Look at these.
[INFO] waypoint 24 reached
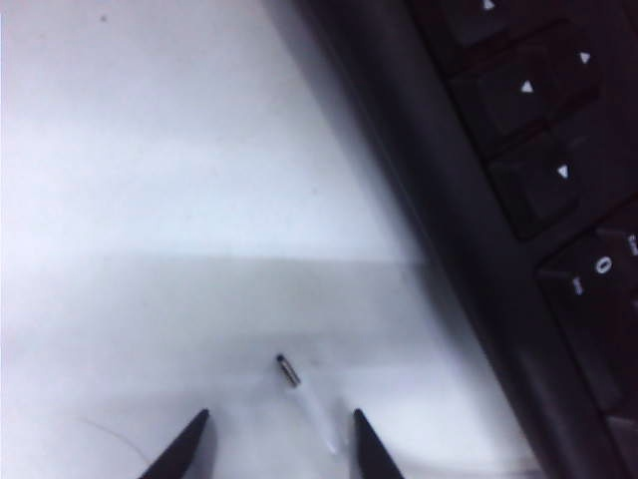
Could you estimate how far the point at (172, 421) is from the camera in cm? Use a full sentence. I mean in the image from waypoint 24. The point at (172, 421) appears at a camera distance of 10.0 centimeters.
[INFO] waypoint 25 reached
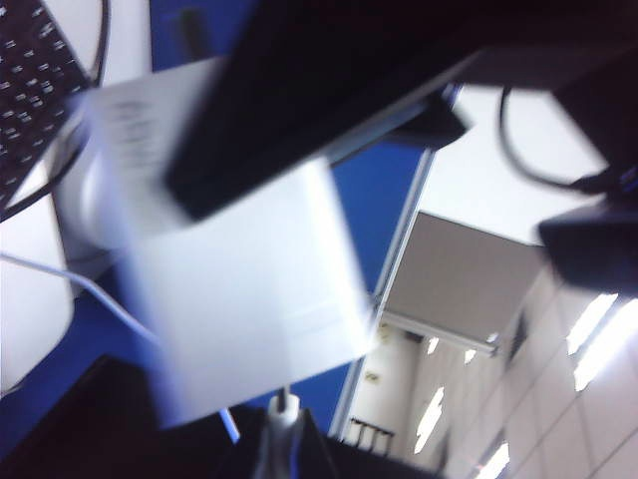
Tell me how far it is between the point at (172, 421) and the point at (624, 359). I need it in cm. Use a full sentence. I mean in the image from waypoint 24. The 3D distance between the point at (172, 421) and the point at (624, 359) comes to 10.5 centimeters.
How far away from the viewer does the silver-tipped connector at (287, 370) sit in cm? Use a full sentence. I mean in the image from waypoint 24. Relative to the camera, the silver-tipped connector at (287, 370) sits at a depth of 10.8 centimeters.
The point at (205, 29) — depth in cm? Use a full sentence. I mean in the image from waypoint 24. Seen from the camera, the point at (205, 29) lies at a depth of 10.5 centimeters.
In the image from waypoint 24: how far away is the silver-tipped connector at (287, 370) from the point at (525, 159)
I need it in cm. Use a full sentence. The distance separating the point at (525, 159) and the silver-tipped connector at (287, 370) is roughly 7.3 centimeters.
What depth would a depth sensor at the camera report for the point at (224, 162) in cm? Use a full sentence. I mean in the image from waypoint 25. The distance from the camera to the point at (224, 162) is 8.1 centimeters.
